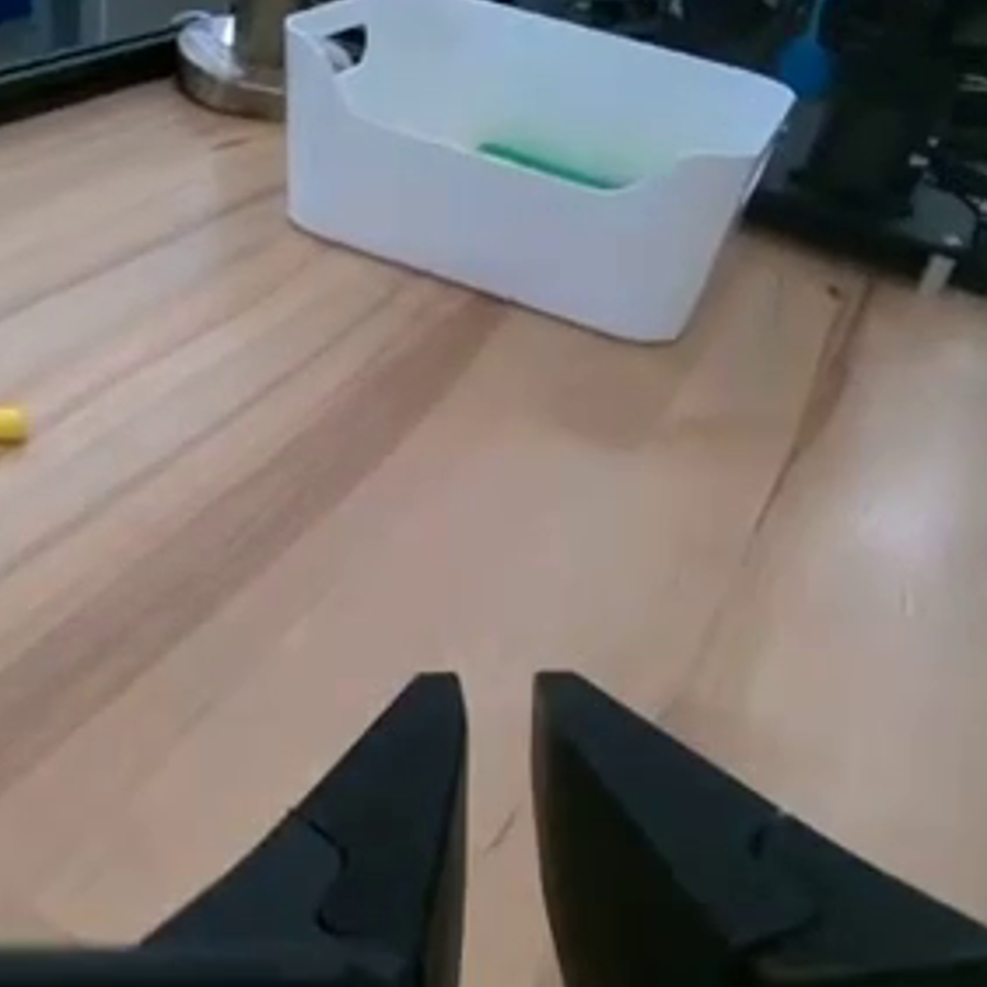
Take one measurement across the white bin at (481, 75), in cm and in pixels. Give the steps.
Actual size ≈ 18.0 cm
Edges: (289, 97), (731, 217)
Apparent size = sqrt((731 - 289)^2 + (217 - 97)^2) = 458 px
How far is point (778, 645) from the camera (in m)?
0.319
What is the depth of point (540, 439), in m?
0.385
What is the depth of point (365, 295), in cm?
44.9
